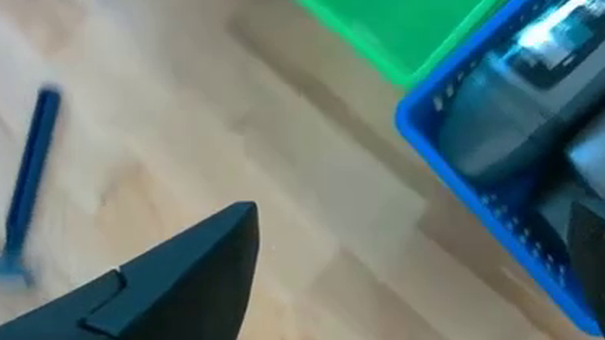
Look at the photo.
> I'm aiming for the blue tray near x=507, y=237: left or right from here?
right
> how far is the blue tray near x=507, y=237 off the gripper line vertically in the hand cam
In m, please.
down: 0.044
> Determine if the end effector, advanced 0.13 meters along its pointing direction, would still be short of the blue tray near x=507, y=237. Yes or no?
no
